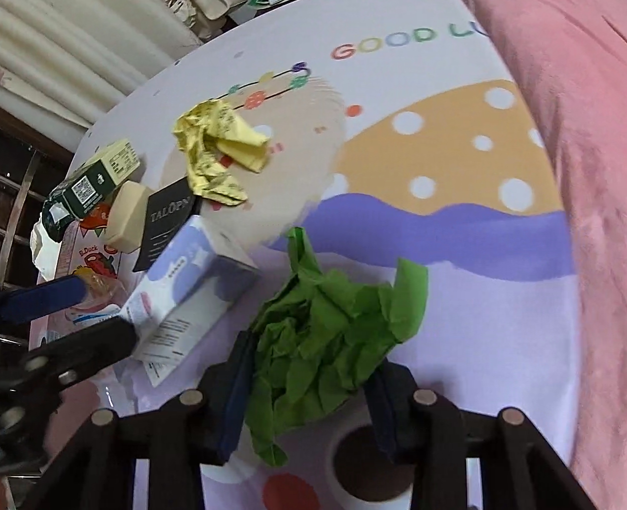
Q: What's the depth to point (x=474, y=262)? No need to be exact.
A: 121 mm
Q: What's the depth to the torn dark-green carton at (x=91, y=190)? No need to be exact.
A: 196 mm
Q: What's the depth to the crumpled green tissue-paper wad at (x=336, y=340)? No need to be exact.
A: 94 mm
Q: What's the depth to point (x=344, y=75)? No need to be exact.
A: 189 mm
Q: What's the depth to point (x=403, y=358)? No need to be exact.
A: 123 mm
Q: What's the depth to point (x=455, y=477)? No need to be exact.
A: 45 mm
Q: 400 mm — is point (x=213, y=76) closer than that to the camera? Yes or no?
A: yes
